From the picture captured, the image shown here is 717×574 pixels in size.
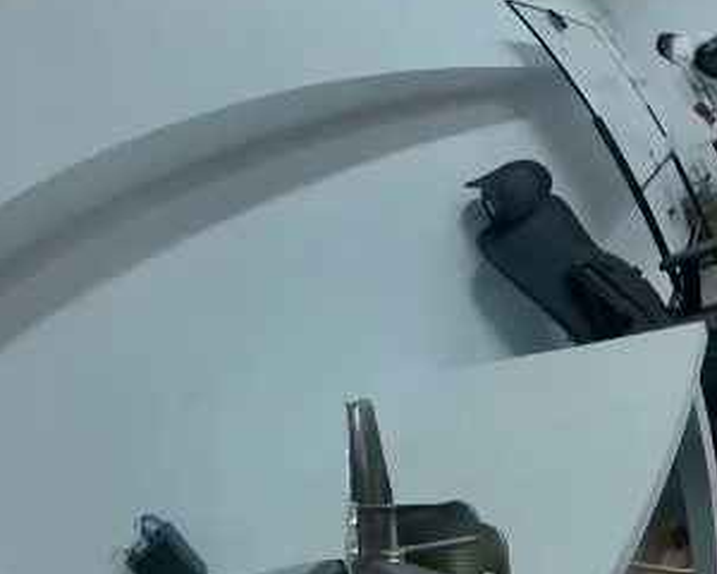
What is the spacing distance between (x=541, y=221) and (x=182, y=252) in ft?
3.569

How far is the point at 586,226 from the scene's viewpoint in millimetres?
1671

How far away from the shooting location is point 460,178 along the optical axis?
1.293m

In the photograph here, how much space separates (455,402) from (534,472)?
12.86 inches

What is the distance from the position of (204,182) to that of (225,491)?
2.350 ft

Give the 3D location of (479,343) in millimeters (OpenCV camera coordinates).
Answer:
(371, 161, 1076)

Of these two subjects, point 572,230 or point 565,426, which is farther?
point 572,230

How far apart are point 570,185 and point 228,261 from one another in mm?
1677

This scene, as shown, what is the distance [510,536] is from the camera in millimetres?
282

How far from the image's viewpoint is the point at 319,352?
2.731 feet

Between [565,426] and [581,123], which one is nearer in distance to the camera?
[565,426]

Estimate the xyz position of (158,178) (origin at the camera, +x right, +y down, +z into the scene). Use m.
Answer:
(-0.459, -0.275, 0.805)

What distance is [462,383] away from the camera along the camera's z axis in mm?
754

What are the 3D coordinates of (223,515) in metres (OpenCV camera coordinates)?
(-0.281, 0.455, 0.608)

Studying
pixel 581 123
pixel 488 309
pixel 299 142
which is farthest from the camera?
pixel 581 123

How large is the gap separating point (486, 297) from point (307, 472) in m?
0.782

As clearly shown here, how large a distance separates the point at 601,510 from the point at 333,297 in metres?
0.730

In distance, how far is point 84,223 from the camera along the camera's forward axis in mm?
699

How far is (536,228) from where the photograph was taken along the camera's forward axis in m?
1.156

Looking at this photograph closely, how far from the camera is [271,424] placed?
0.724 metres

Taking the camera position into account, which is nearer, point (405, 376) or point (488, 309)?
point (405, 376)

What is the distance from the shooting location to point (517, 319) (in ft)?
3.923

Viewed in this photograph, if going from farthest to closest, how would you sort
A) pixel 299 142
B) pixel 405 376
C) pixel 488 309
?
1. pixel 488 309
2. pixel 299 142
3. pixel 405 376
